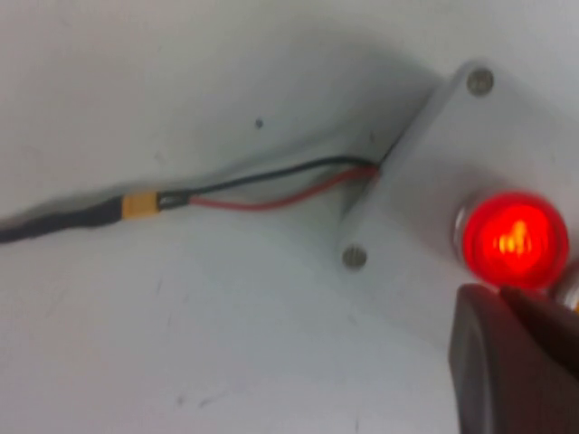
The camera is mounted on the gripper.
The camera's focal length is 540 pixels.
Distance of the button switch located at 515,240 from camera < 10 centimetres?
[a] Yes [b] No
b
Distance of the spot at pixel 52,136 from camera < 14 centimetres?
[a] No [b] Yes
a
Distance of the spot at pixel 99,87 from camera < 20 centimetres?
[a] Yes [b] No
b
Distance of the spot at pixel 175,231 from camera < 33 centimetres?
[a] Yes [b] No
a
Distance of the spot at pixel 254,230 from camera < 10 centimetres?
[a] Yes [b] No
b
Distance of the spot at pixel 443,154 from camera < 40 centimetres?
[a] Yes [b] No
a
